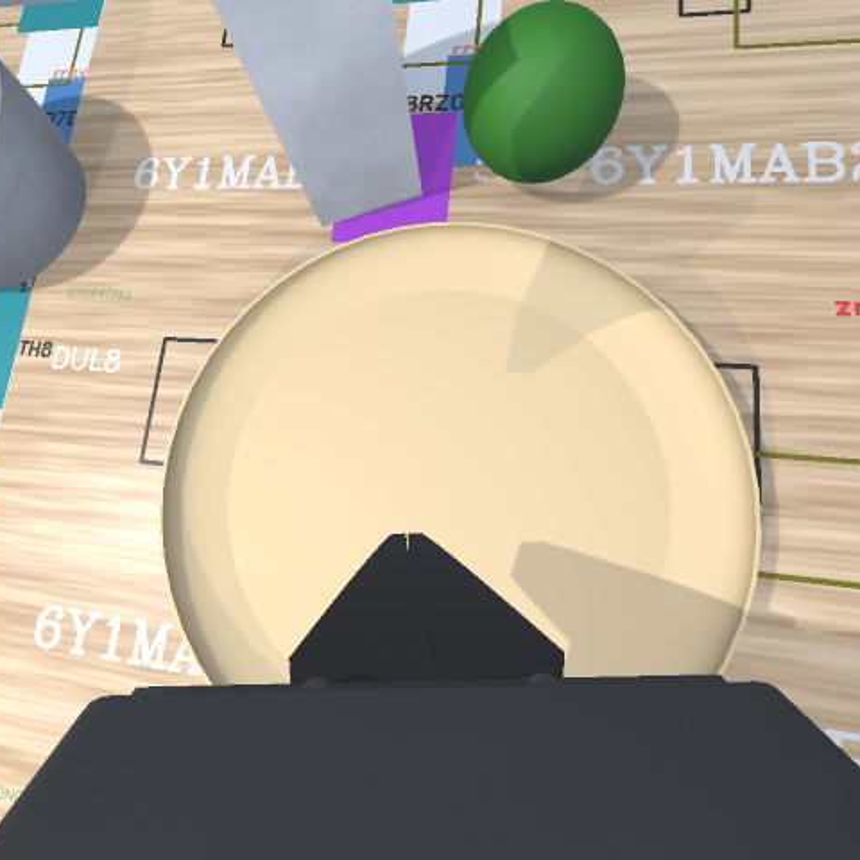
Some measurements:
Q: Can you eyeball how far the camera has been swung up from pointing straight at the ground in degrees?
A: 13
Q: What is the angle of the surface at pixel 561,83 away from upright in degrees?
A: 54
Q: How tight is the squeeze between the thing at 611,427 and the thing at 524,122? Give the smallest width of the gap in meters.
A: 0.019
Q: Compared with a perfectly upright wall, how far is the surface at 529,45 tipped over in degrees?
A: 74
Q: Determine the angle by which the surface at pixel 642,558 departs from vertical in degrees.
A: 90
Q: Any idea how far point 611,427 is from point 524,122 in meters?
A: 0.112
